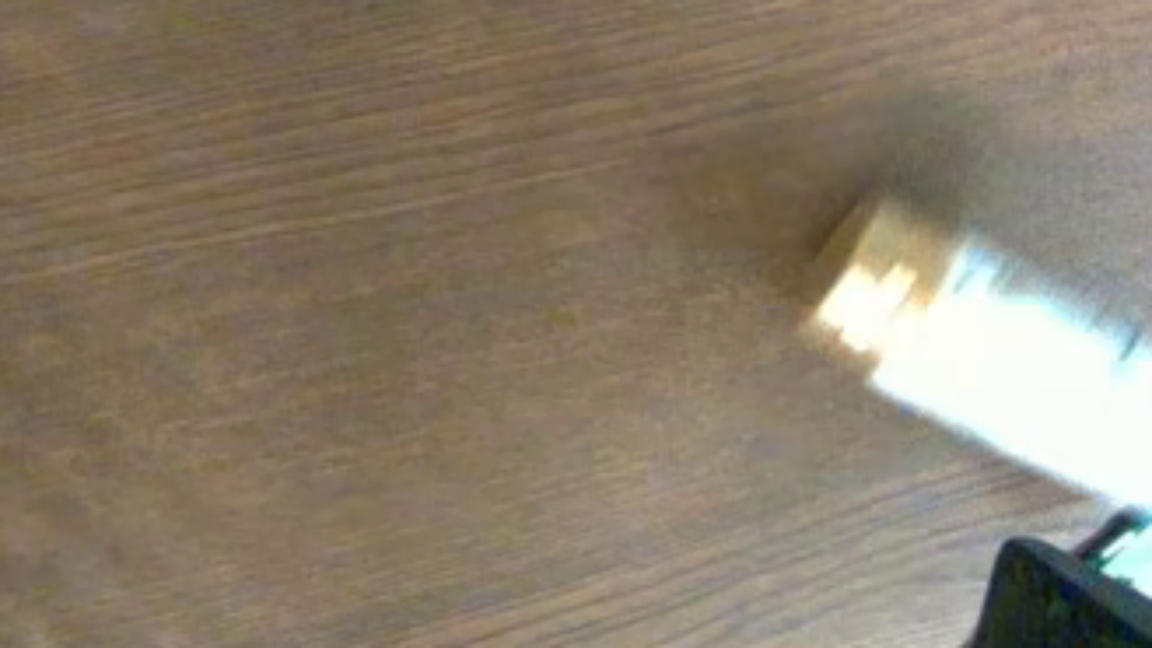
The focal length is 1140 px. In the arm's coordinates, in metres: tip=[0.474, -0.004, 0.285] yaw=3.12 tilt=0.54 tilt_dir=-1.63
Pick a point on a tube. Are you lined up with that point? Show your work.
Tube: pixel (1020, 366)
Where the gripper would land: (404, 377)
Gap right in the image ≈ 0.196 m
Gap up in the image ≈ 0.007 m
Image right, in the arm's axes = (cos(yaw), sin(yaw)) = (cos(3.12), sin(3.12)) = (-1.000, 0.022)
Image up, in the arm's axes = (-sin(yaw), cos(yaw)) = (-0.022, -1.000)
Move = gap right · image right + gap up · image up = 0.196 · (-1.000, 0.022) + 0.007 · (-0.022, -1.000) = (-0.196, -0.003) m
Target = tip + move = (0.474, -0.004) + (-0.196, -0.003) = (0.278, -0.007) m
Length of the move = √((-0.196)² + (-0.003)²) = 0.196 m
Lined up (within 0.02 m)? 0.196 ≥ 0.02, so no
